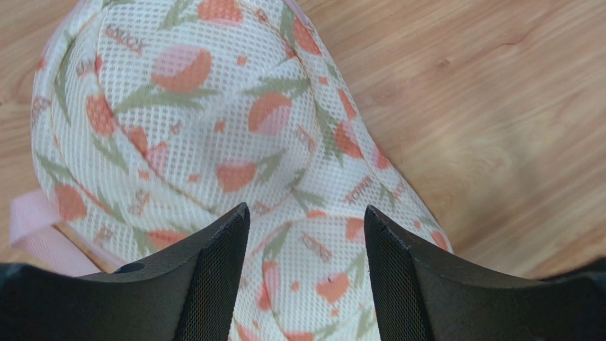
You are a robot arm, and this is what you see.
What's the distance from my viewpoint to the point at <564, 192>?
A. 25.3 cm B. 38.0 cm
A
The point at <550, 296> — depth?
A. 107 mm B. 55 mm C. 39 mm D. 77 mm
C
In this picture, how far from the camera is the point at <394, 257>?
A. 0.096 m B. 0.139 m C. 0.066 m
A
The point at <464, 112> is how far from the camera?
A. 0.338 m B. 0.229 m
B
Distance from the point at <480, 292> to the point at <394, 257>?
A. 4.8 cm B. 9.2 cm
A
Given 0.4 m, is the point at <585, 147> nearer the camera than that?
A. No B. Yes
B
